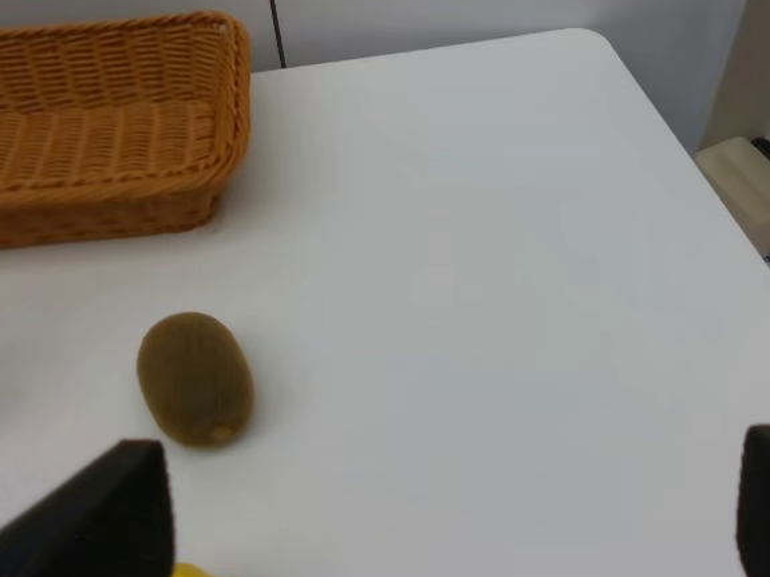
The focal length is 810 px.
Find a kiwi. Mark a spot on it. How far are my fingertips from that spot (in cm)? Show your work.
Where the fingertips would meet: at (448, 468), depth ~ 12.0 cm
Kiwi: at (196, 379), depth ~ 39.4 cm
Ahead = object depth - fingertip depth = 39.4 - 12.0 = 27.4 cm
Right of the fingertips ~ -11.6 cm
Down from the fingertips ~ 2.5 cm
Total distance = sqrt(ahead**2 + right**2 + down**2) = sqrt(27.4**2 + (-11.6)**2 + 2.5**2) = 29.9 cm
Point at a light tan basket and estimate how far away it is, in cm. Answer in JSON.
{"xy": [114, 118], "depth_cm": 58.4}
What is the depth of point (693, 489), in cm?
40.5
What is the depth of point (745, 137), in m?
1.308
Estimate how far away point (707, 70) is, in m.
0.739
